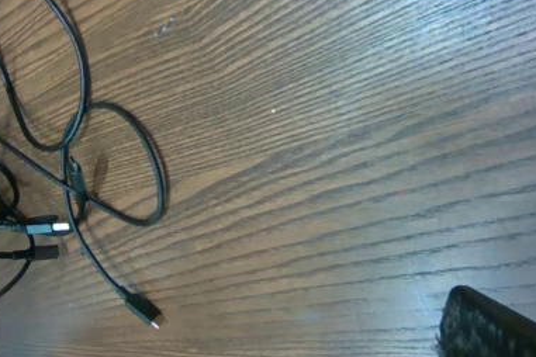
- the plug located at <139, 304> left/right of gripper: Left
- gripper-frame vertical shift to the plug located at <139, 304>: 7 inches down
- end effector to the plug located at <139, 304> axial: 7 inches
